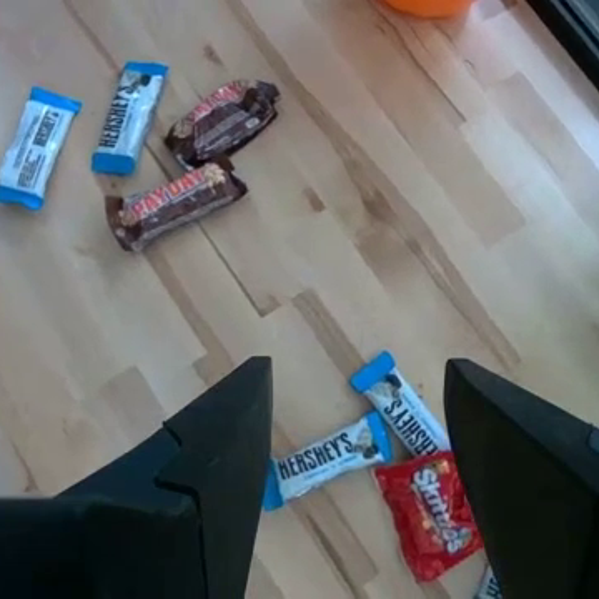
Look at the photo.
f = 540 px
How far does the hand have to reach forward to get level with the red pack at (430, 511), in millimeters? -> 185 mm
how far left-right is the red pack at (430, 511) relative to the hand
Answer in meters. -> right 0.060 m
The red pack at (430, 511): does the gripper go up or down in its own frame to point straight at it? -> down
